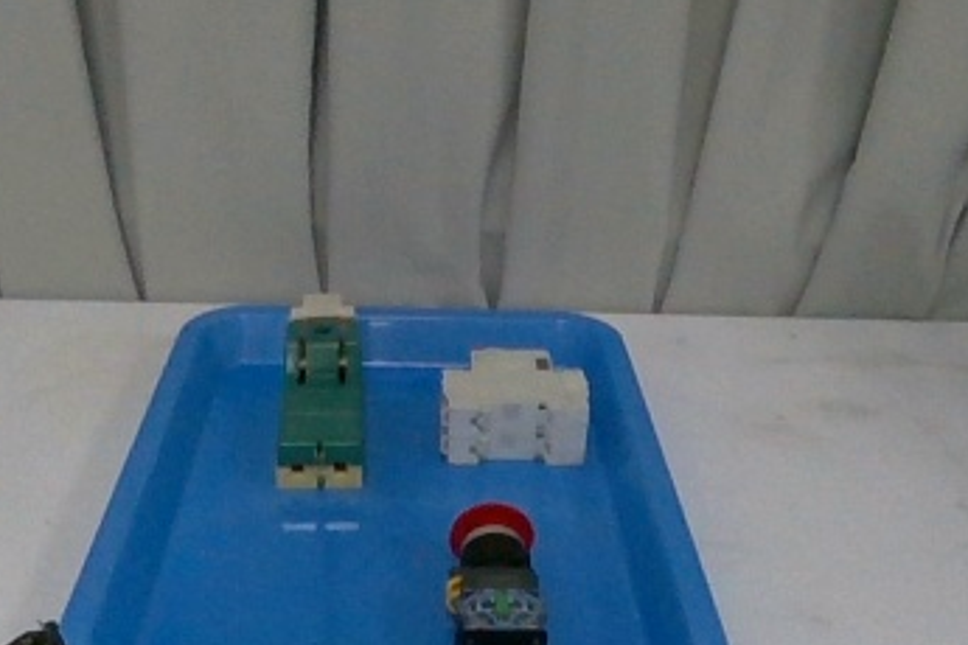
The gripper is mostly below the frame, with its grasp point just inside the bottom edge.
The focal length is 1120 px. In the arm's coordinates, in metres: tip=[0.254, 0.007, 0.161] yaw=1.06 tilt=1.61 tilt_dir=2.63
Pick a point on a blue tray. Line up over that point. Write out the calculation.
Blue tray: pixel (234, 587)
Spot straight below the gripper: below the image
Offset right in the image: about -0.079 m
Offset up in the image: about 0.332 m
Image right, in the arm's axes = (cos(yaw), sin(yaw)) = (cos(1.06), sin(1.06)) = (0.489, 0.872)
Image up, in the arm's axes = (-sin(yaw), cos(yaw)) = (-0.872, 0.489)
Move = offset right * image right + offset up * image up = -0.079 * (0.489, 0.872) + 0.332 * (-0.872, 0.489) = (-0.328, 0.093) m
Target = tip + move = (0.254, 0.007) + (-0.328, 0.093) = (-0.074, 0.100) m
Distance to move = sqrt((-0.328)^2 + 0.093^2) = 0.341 m
Lined up already (within 0.02 m)? 0.341 >= 0.02, so no
